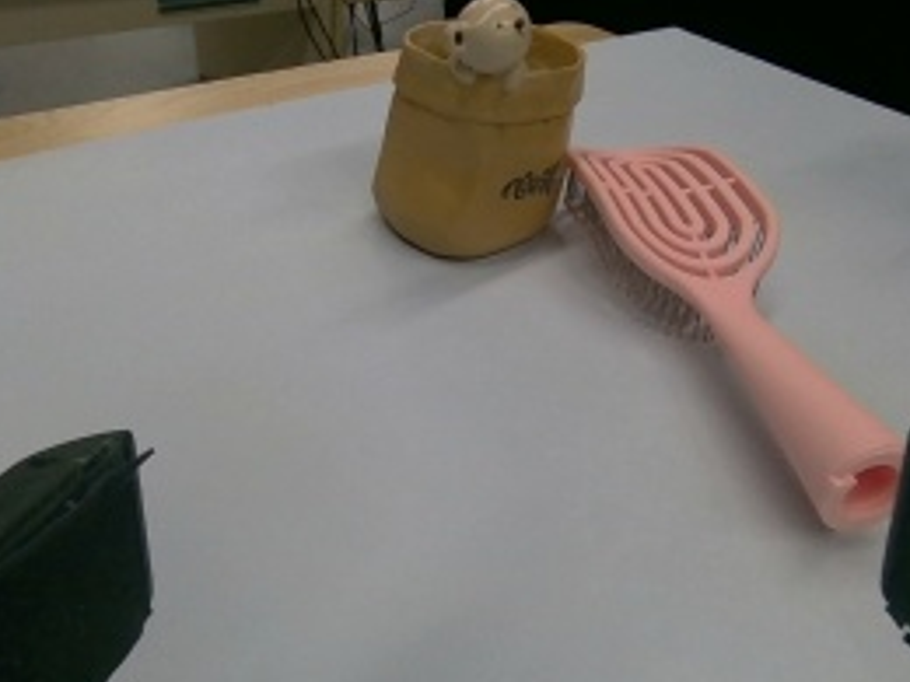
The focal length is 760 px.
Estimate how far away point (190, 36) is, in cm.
213.2
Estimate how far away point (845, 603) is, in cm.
21.2
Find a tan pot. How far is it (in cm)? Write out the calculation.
Position in the image: (474, 162)
Opposite edges: (389, 121), (564, 157)
Span in pixels = √((564 - 389)² + (157 - 121)²) = 179 px
Actual span ≈ 7.4 cm
Depth = focal length · actual span / span in pixels = 760 · 7.4 / 179 = 31.4 cm
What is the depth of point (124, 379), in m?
0.249
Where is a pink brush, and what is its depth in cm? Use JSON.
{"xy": [677, 208], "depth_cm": 31.6}
